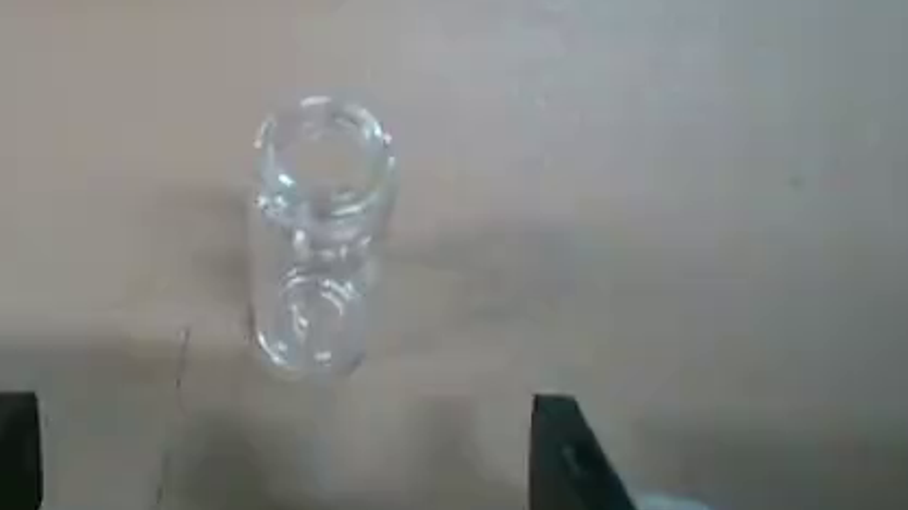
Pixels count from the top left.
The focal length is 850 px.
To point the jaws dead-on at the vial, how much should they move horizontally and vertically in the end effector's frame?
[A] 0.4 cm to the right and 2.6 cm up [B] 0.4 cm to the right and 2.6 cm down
A
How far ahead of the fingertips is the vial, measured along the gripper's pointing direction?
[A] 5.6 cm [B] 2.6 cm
B
